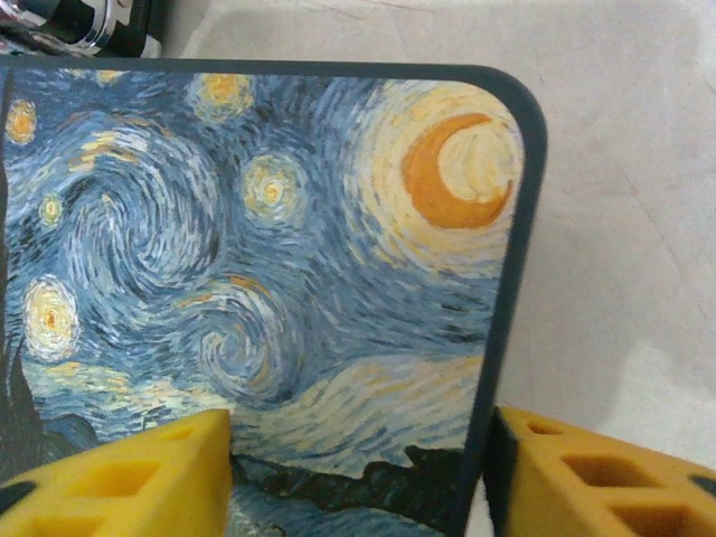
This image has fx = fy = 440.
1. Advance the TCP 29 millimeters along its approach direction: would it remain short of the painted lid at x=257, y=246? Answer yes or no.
no
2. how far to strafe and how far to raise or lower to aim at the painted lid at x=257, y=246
21 millimeters to the left and 38 millimeters up
